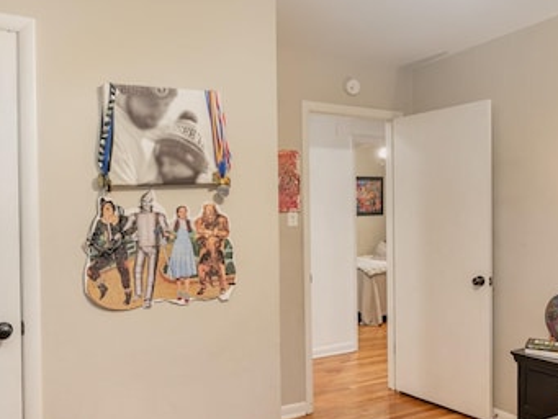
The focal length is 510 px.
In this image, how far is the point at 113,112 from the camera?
2.20 meters

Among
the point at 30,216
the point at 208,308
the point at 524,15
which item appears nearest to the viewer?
the point at 30,216

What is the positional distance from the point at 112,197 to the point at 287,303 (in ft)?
5.20

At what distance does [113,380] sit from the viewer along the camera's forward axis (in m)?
2.19

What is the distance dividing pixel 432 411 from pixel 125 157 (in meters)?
2.73

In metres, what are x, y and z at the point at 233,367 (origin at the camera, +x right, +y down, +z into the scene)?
(-0.22, 0.77, 2.46)

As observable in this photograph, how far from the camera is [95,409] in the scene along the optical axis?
215 centimetres

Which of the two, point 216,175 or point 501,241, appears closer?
point 216,175

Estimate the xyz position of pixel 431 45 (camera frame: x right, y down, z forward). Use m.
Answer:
(1.01, -1.09, 3.50)

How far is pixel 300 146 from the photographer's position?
11.6 ft

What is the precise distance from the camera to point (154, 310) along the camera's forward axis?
7.50 ft

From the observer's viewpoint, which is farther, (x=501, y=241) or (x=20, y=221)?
(x=501, y=241)

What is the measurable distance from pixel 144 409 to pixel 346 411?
5.84 ft

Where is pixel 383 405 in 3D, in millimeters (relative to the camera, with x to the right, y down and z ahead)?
(766, 1434, 3680)

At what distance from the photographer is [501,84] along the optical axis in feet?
10.9

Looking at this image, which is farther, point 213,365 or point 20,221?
point 213,365

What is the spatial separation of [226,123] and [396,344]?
7.76 ft

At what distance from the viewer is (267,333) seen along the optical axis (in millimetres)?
2568

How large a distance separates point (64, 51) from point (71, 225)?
2.32 feet

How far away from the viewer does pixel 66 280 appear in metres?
2.12

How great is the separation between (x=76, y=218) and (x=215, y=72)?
3.04 feet

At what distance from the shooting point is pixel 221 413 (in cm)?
243

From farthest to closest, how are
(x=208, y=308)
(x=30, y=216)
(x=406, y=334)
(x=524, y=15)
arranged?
(x=406, y=334) → (x=524, y=15) → (x=208, y=308) → (x=30, y=216)
